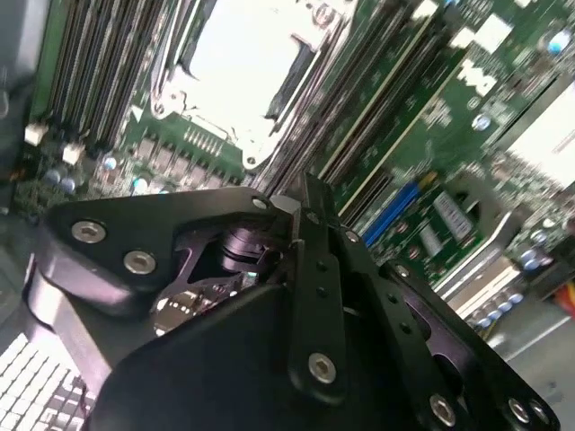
Question: checking depth order, the spot at (508,250) or the spot at (408,294) nearer the camera?
Answer: The spot at (408,294)

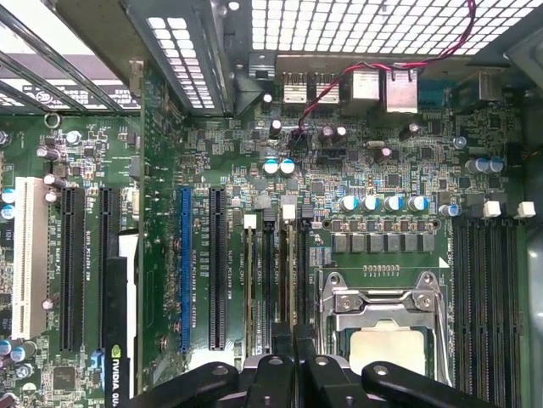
Question: checking depth order, the spot at (457,37) or the spot at (515,349) nearer the camera?
Answer: The spot at (457,37)

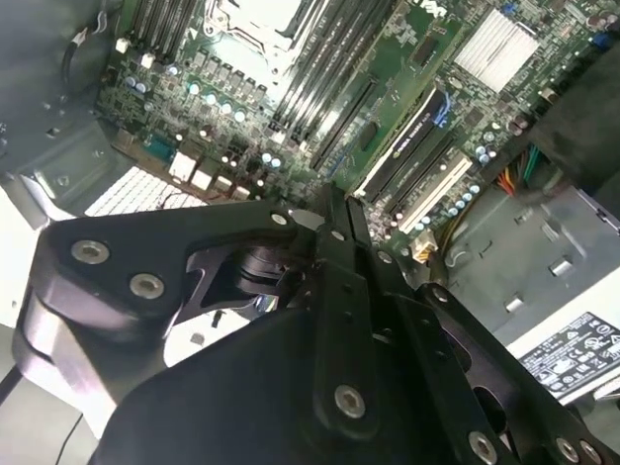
Question: checking depth order, the spot at (241,65) or the spot at (357,362) nearer the camera?
Answer: The spot at (357,362)

